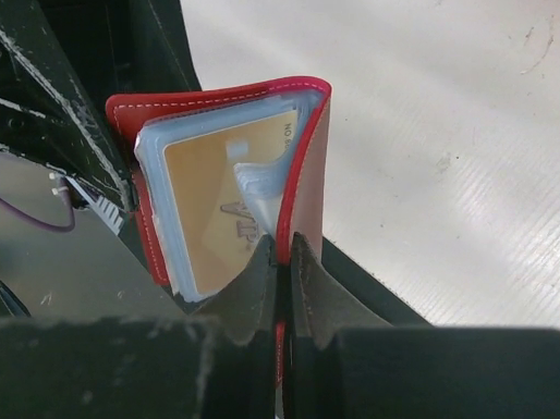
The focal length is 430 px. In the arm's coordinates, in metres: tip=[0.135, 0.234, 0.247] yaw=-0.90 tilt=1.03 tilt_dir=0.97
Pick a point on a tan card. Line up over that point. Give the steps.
Tan card: at (218, 209)
Going straight down, the gripper lands at: (416, 232)
Offset right in the picture ≈ -0.025 m
Offset up in the picture ≈ 0.012 m
Picture right, in the arm's axes = (cos(yaw), sin(yaw)) = (cos(-0.90), sin(-0.90)) = (0.622, -0.783)
Picture up, in the arm's axes = (-sin(yaw), cos(yaw)) = (0.783, 0.622)
Move = offset right · picture right + offset up · picture up = -0.025 · (0.622, -0.783) + 0.012 · (0.783, 0.622) = (-0.006, 0.027) m
Goal = tip + move = (0.135, 0.234) + (-0.006, 0.027) = (0.129, 0.261) m
Distance to move = √((-0.006)² + 0.027²) = 0.028 m
Lined up before moving (within 0.02 m)? 0.028 ≥ 0.02, so no
